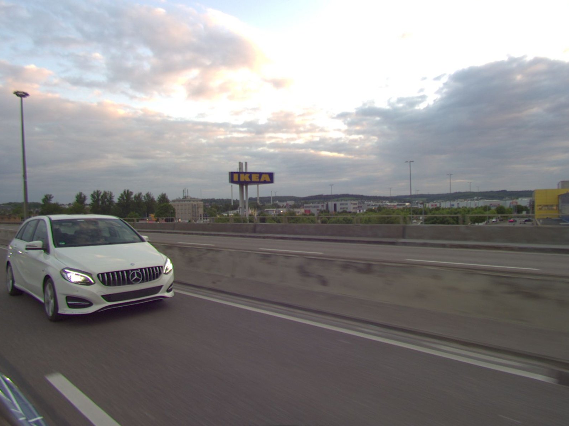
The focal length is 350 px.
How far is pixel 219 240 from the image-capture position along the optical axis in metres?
20.1

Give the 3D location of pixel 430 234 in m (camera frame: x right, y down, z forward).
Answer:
(5.84, 0.84, 14.15)

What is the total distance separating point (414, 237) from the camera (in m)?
14.6

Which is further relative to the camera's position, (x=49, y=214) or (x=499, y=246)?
(x=499, y=246)

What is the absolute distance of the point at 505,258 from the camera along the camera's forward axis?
941cm

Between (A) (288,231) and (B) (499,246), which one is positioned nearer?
(B) (499,246)

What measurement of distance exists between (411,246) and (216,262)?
868 cm

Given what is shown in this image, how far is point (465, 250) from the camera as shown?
1196cm

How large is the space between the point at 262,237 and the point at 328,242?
4554mm

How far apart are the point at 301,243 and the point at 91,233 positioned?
32.4 feet

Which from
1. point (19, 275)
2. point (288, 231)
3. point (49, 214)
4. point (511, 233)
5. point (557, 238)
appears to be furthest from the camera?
point (288, 231)

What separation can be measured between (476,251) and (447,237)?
206 cm

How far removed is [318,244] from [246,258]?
28.0 ft

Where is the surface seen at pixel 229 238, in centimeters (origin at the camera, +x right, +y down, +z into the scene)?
(-329, 148, 2146)

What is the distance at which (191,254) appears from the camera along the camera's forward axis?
896 centimetres

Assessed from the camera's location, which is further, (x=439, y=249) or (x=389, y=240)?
(x=389, y=240)

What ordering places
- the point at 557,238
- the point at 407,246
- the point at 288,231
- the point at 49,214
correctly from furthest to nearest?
the point at 288,231 → the point at 407,246 → the point at 557,238 → the point at 49,214

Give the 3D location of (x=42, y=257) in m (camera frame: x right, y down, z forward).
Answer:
(-4.04, 0.73, 5.96)

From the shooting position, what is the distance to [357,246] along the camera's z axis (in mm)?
14239

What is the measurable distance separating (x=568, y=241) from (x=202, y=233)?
19906 millimetres

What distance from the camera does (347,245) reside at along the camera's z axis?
1481cm

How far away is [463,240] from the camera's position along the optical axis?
43.6 feet

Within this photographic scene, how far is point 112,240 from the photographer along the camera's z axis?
286 inches
